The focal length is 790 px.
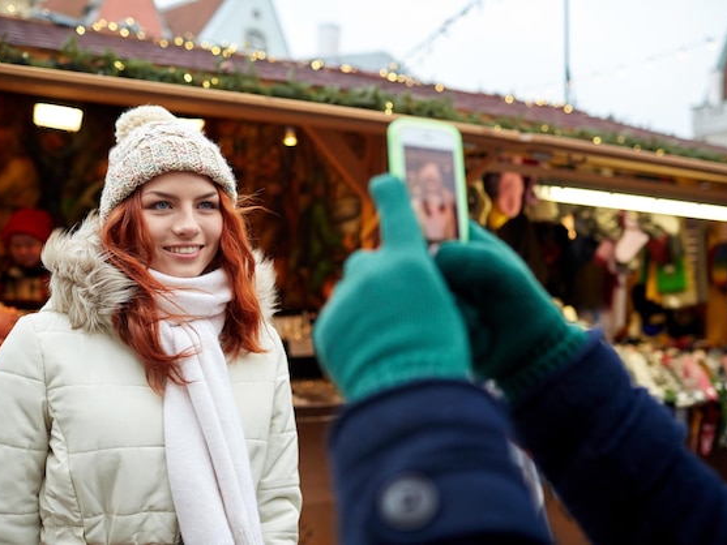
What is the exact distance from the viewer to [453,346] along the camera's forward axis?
625mm

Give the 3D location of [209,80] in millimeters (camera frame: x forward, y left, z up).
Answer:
(4164, 810, 1012)

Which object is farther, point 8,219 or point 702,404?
point 702,404

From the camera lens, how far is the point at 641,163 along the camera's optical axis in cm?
537

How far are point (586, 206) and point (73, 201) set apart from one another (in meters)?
3.83

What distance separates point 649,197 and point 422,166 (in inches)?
218

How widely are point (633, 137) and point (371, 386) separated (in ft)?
18.8

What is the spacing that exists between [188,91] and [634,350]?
3985 millimetres

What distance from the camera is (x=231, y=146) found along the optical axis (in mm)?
5622

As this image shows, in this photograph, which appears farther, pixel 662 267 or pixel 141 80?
pixel 662 267

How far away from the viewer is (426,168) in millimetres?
853

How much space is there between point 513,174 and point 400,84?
1.28 metres

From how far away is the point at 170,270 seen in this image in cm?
195

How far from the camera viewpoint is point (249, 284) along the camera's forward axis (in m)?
2.04

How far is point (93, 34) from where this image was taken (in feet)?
17.2

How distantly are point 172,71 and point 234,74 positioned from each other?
337 millimetres

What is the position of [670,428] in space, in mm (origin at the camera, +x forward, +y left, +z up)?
(809, -315, -160)

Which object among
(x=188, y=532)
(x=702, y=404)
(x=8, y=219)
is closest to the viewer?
(x=188, y=532)

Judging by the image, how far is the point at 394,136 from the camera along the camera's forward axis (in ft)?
2.79

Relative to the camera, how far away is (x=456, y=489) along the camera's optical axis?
0.57 m

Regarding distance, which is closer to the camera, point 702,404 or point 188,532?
point 188,532

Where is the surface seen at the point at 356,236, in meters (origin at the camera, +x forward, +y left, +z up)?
(5.82, 0.05, 0.26)

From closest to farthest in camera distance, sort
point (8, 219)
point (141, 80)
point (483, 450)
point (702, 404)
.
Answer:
point (483, 450), point (141, 80), point (8, 219), point (702, 404)
